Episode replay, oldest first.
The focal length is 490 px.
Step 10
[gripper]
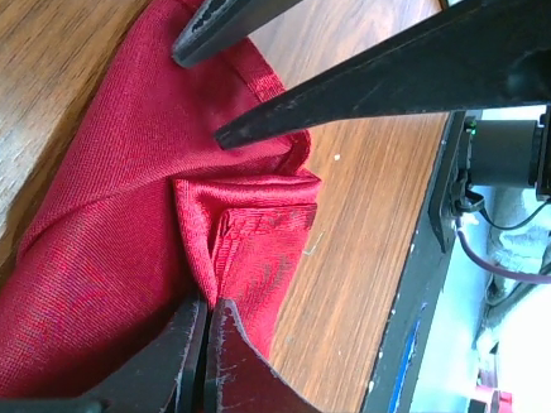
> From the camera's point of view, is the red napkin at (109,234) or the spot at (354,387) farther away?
spot at (354,387)
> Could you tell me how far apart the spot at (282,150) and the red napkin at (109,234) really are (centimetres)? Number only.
7.1
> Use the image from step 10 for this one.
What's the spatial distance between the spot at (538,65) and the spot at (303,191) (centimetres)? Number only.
10.0
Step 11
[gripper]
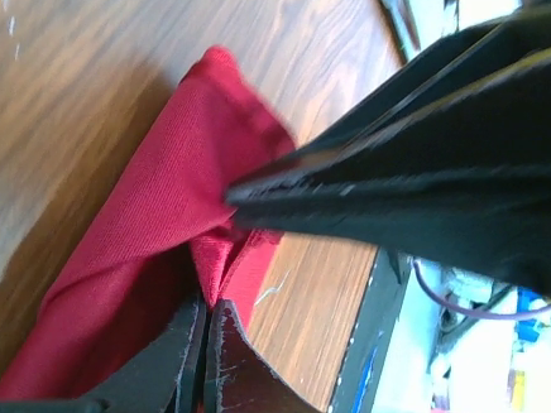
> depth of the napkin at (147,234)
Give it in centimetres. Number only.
12.2
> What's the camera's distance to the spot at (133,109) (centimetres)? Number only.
14.4
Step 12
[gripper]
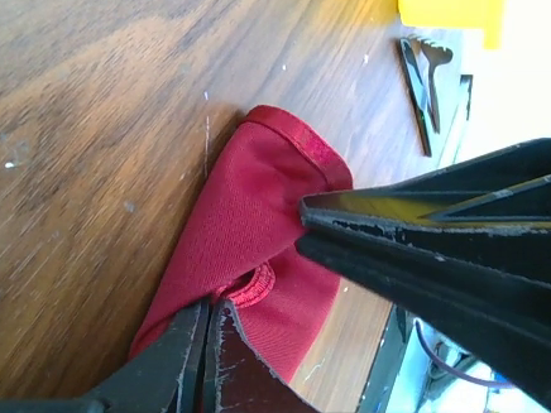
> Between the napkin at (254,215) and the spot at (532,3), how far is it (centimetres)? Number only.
62.9
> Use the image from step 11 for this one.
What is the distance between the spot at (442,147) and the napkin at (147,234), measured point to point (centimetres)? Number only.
7.1
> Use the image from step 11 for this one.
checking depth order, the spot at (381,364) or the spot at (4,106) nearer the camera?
spot at (4,106)
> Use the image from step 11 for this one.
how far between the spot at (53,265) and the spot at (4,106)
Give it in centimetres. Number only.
4.1
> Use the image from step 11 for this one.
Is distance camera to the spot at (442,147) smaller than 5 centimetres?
No
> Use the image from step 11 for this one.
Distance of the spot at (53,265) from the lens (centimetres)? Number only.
12.2
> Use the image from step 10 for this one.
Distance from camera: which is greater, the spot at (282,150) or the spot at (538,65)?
spot at (282,150)
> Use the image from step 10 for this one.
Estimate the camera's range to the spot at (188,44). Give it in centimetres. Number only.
12.0
